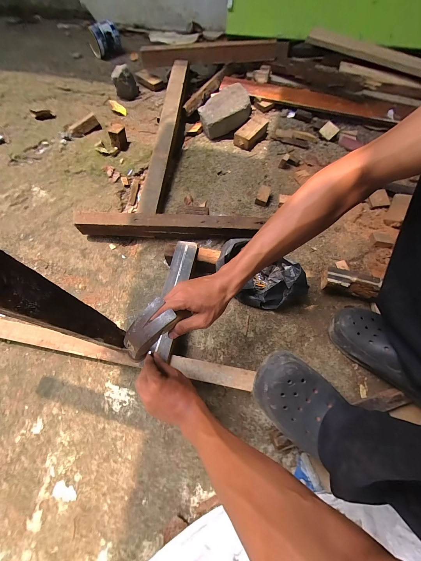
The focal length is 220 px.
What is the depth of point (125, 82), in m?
0.881
